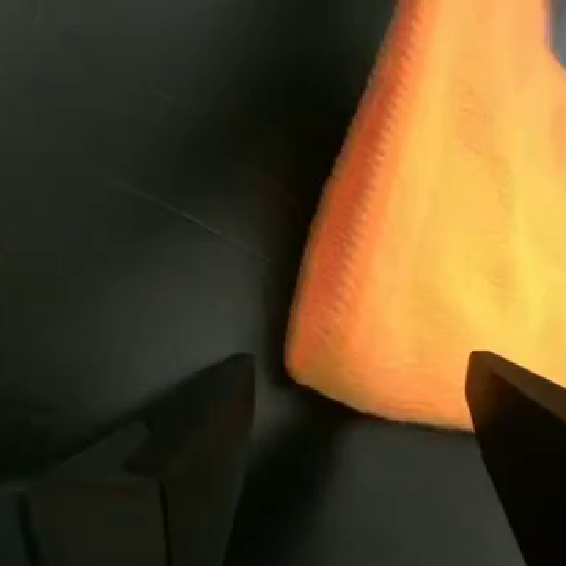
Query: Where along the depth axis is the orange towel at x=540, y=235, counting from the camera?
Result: 0.179 metres
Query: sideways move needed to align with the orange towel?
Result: right by 0.069 metres
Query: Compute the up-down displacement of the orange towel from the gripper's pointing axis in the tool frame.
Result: up by 0.009 metres
